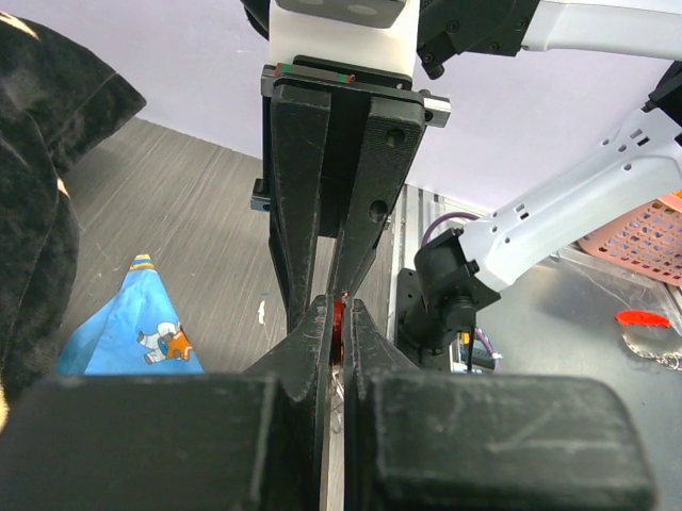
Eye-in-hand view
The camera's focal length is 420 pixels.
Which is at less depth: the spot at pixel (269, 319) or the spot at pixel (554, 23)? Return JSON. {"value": "spot at pixel (554, 23)"}
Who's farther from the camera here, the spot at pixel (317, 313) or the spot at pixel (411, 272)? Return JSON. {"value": "spot at pixel (411, 272)"}
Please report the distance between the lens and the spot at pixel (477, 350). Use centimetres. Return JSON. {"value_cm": 54.1}
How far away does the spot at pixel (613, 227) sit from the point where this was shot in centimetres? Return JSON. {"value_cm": 71.4}
